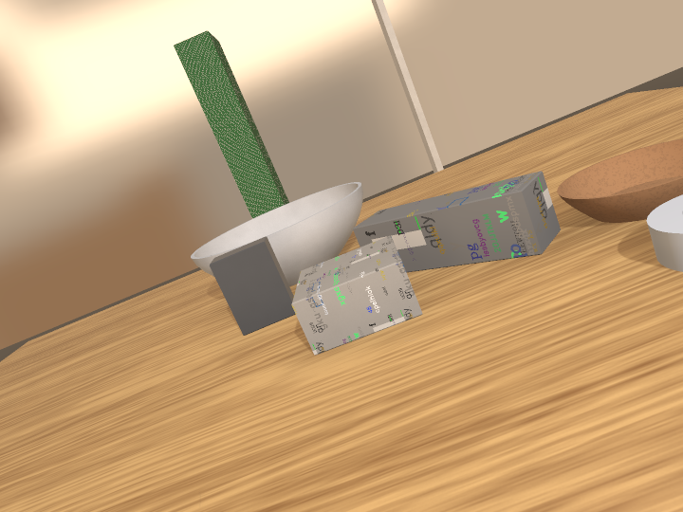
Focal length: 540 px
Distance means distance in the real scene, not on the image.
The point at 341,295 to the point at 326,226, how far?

Roughly 0.143 meters

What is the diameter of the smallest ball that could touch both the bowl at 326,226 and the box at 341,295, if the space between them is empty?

Roughly 0.060 meters

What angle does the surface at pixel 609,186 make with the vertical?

Roughly 40 degrees

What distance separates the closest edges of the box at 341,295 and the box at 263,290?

Roughly 0.028 meters

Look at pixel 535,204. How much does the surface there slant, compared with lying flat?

Roughly 90 degrees

